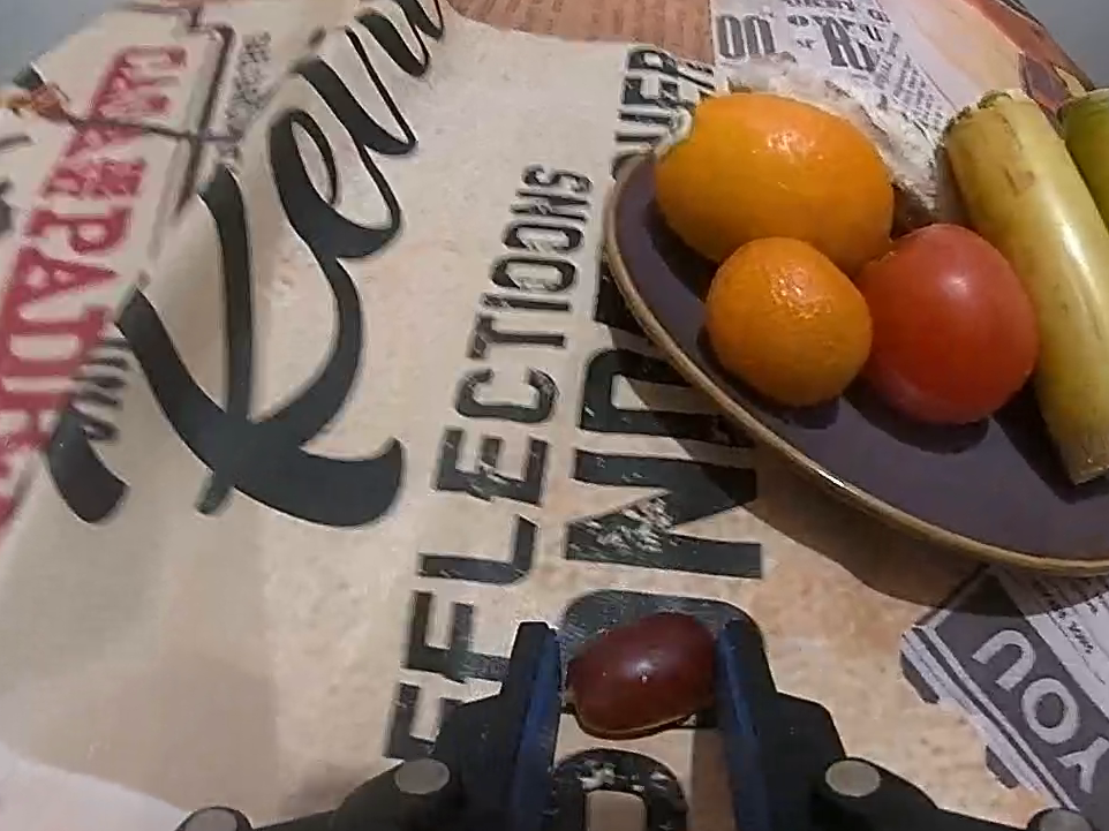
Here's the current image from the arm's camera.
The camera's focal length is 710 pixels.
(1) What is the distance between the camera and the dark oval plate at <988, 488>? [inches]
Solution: approximately 6.2in
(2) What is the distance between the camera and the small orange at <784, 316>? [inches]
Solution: approximately 5.4in
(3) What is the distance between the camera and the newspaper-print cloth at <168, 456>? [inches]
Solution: approximately 5.1in
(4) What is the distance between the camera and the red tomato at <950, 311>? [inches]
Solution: approximately 5.6in
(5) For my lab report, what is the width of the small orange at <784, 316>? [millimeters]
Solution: approximately 36mm
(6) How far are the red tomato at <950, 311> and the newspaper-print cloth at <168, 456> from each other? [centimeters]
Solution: approximately 17.4cm
